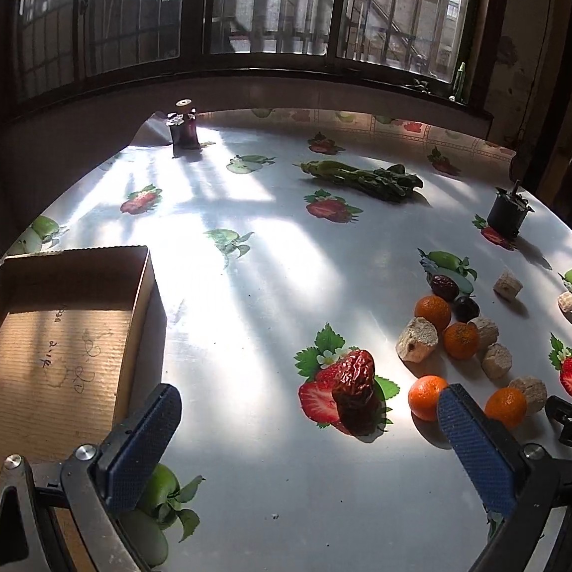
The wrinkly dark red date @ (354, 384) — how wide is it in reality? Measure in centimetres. 2.4 centimetres
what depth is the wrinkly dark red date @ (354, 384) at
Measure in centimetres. 18.9 centimetres
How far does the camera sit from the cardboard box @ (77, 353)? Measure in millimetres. 195 millimetres
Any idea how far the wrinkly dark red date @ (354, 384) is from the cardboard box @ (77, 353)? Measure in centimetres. 22.0 centimetres
